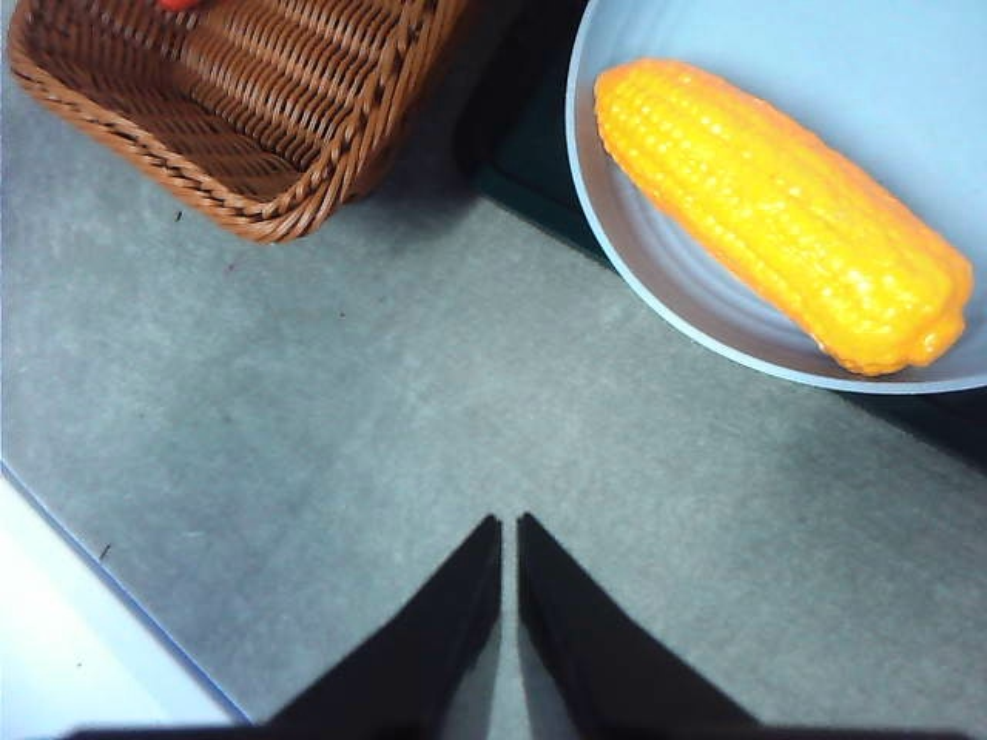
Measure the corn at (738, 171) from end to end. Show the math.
Actual size ~ 13.3 cm
Opposite edges: (617, 68), (946, 347)
Apparent size = sqrt((946 - 617)**2 + (347 - 68)**2) = 431 px
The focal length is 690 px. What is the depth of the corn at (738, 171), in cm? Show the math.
Depth = focal length * actual size / apparent size = 690 * 13.3 / 431 = 21.3 cm
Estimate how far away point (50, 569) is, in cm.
32.9
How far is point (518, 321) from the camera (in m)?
0.269
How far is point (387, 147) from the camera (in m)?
0.264
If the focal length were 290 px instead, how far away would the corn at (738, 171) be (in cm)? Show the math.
Depth = focal length * actual size / apparent size = 290 * 13.3 / 431 = 8.9 cm
